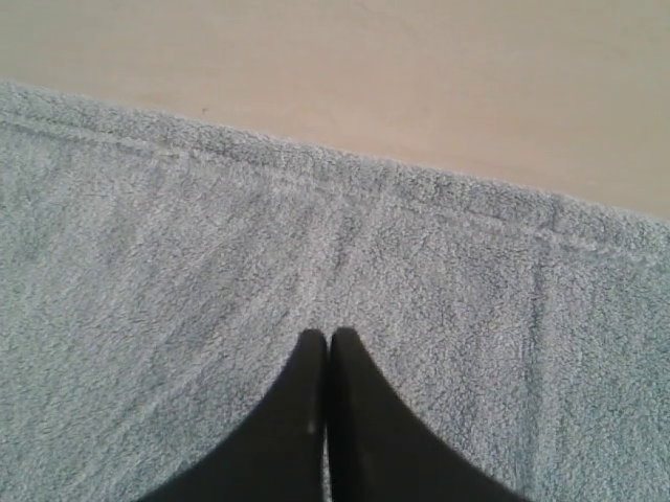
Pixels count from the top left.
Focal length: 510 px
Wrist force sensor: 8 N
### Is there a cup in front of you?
No, there is no cup in view.

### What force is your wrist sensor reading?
8 N

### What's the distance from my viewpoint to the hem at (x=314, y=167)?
About 0.224 m.

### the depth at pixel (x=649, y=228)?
About 0.217 m.

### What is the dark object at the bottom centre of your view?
Your gripper's fingers

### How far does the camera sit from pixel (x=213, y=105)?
About 0.236 m.

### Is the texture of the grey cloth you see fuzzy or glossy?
Fuzzy

